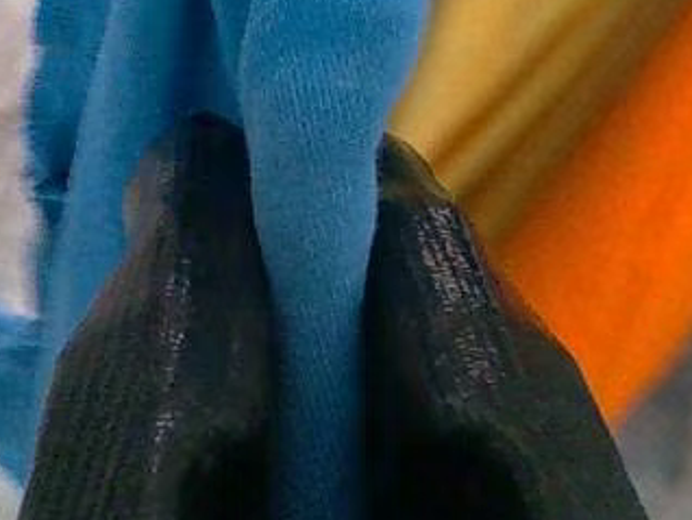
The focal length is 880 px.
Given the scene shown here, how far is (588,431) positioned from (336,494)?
1.8 centimetres

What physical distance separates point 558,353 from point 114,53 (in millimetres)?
57

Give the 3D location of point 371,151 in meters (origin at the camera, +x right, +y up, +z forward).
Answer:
(0.002, 0.009, 0.070)

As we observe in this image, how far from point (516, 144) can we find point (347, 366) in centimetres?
31.7

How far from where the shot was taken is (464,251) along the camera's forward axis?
0.069 m

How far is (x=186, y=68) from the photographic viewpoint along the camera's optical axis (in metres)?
0.088

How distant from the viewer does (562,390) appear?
0.211ft

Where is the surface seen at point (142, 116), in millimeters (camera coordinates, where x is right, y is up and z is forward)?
(-22, 16, 93)

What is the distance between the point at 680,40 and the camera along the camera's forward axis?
1.017 feet

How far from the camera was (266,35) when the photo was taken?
0.230 ft

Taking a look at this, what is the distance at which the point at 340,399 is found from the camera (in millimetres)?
68

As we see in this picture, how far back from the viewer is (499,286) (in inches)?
2.69

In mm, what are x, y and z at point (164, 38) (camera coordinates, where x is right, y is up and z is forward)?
(-19, 23, 87)

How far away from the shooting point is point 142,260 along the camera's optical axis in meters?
0.065

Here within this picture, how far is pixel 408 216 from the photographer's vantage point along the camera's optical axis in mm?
71
